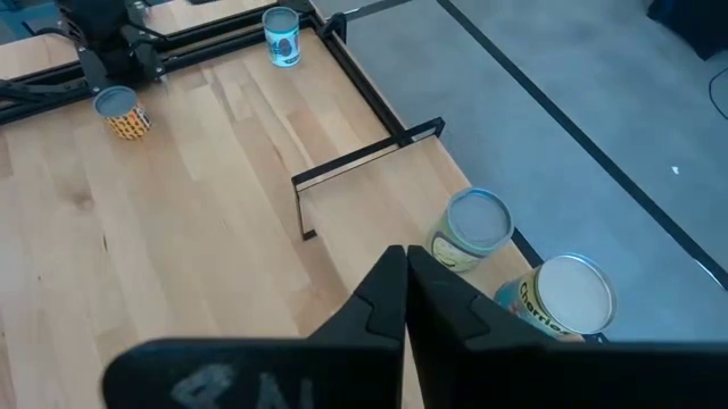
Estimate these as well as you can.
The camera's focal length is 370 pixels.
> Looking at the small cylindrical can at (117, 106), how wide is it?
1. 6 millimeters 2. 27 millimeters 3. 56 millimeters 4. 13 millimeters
3
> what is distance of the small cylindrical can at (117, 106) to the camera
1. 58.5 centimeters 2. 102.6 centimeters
1
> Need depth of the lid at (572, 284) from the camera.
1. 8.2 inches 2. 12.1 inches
2
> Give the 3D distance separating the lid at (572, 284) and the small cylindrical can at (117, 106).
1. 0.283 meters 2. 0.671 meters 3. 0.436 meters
2
